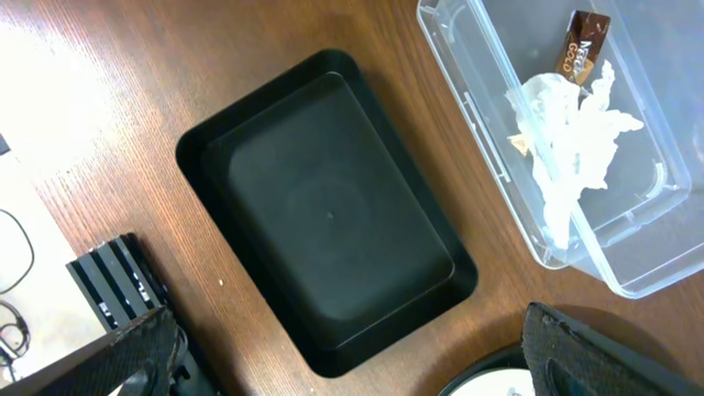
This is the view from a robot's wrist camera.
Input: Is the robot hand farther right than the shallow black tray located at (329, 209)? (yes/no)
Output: yes
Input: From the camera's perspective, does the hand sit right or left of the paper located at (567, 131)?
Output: left
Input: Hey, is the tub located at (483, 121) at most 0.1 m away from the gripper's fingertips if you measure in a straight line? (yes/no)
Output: no
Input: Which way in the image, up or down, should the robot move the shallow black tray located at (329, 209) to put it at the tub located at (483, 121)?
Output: up
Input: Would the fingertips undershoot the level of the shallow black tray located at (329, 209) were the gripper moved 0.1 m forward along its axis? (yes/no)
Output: yes
